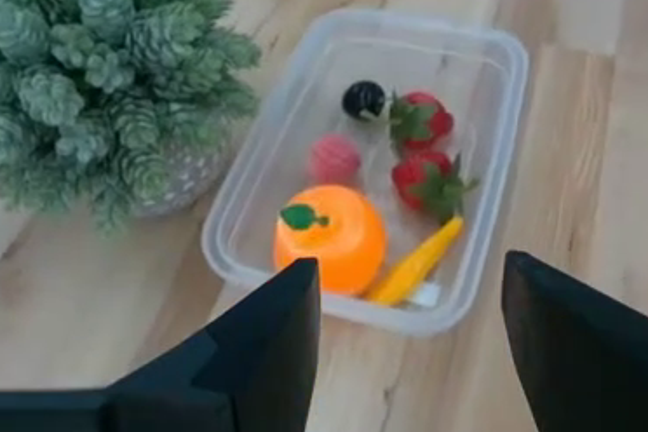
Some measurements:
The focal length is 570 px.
With respect to the orange round toy fruit located at [328, 222], the fingertips show up on the right side of the frame.
Of the small yellow pepper located at [406, 277] and the small dark berry located at [363, 98], the object located farther from the end-effector's fingertips is the small dark berry.
